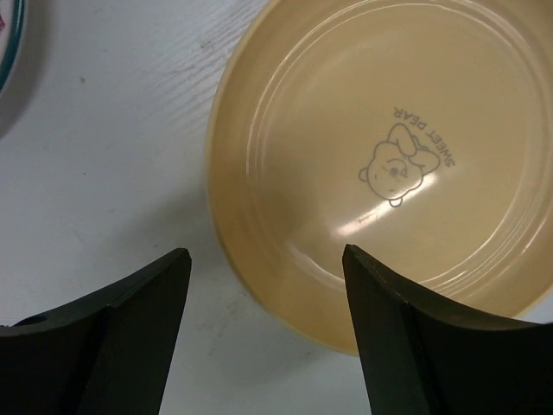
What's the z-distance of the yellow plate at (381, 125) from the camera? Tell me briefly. Roughly 0.17 metres from the viewpoint.
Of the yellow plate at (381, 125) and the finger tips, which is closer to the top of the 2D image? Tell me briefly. The yellow plate at (381, 125) is nearer the top of the 2D image than the finger tips.
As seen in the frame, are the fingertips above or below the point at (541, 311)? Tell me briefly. The fingertips appear above the point at (541, 311) in the frame.
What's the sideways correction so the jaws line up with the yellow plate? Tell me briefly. About 0.06 metres to the right.
